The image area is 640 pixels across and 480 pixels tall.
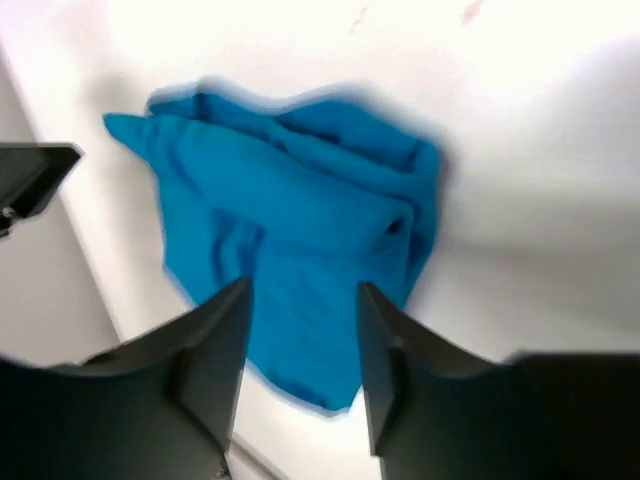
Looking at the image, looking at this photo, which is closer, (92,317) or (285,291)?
(285,291)

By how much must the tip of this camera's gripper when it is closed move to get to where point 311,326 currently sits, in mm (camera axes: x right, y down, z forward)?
(1, 36, 107)

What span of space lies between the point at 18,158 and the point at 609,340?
0.382 m

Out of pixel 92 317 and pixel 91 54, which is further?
pixel 92 317

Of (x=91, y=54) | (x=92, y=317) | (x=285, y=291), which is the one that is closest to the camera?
(x=285, y=291)

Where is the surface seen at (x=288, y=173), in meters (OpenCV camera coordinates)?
(-0.017, -0.039, 0.210)

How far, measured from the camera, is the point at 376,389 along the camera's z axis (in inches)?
3.98

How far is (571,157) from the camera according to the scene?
5.92 inches

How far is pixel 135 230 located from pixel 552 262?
0.465m

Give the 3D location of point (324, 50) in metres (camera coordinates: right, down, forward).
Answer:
(0.002, -0.104, 0.207)

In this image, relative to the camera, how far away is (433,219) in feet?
0.629

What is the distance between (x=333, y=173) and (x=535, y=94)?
9.6cm

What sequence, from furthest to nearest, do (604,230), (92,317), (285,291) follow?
(92,317) > (285,291) > (604,230)

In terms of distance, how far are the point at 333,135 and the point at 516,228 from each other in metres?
0.103

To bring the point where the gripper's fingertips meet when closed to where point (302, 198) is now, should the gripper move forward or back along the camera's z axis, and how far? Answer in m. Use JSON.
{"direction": "forward", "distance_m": 0.053}

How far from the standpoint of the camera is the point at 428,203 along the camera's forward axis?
0.187 meters

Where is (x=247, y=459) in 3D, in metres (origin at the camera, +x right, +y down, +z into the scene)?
(-0.104, 0.305, 0.556)

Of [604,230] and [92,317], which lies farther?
[92,317]

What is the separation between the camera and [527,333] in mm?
190

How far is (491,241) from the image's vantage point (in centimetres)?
18.5

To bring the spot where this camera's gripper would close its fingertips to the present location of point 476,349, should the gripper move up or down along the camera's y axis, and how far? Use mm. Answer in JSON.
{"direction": "down", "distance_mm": 40}

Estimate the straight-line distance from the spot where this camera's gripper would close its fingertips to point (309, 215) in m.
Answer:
0.061

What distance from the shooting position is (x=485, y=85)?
16.1 cm

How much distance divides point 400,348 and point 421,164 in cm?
11.8

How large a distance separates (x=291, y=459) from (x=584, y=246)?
15.92 inches

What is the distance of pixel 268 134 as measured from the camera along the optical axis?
0.233 meters

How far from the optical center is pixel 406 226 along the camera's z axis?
0.614 feet
